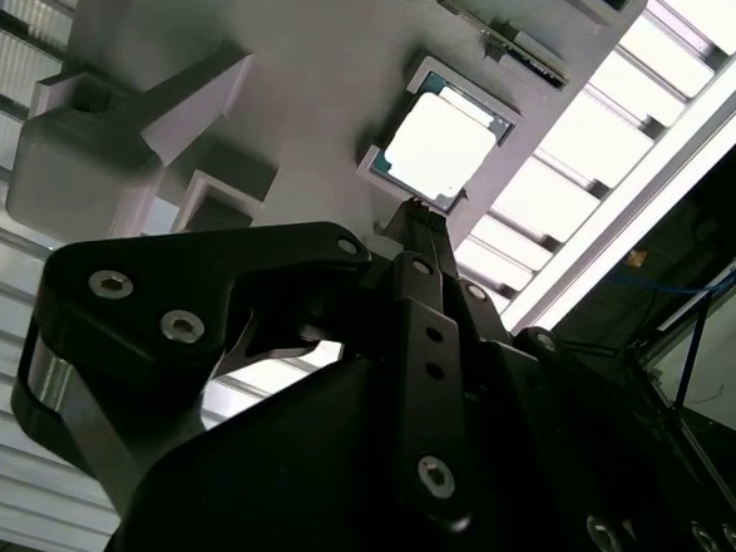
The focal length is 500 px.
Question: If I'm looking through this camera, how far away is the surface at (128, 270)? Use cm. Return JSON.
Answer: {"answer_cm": 8.1}

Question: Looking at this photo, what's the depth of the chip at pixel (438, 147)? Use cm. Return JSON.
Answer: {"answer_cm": 23.6}

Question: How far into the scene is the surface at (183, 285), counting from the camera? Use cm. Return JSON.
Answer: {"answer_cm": 8.4}

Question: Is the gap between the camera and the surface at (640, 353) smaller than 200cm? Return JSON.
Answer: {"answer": true}

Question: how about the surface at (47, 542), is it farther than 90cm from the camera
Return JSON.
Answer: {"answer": false}

